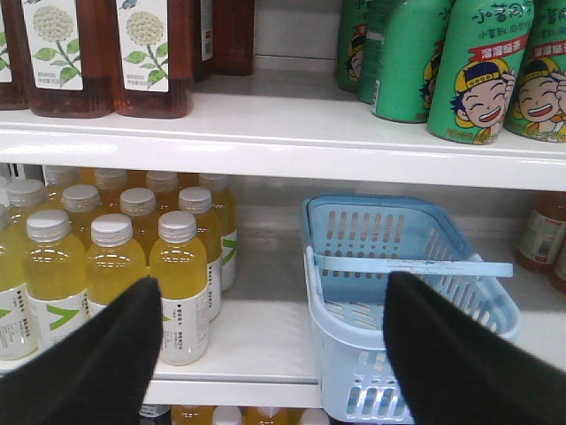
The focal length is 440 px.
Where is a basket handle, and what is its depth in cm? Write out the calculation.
Location: (327, 263)
Edges: (315, 262), (512, 270)
Size in the image = √((512 − 315)² + (270 − 262)²) = 197 px
Real size ≈ 17.4 cm
Distance from the camera = focal length × real size / size in the image = 440 × 17.4 / 197 = 38.9 cm
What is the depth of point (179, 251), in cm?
46.3
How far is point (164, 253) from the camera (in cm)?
46.3
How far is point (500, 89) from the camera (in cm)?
37.7
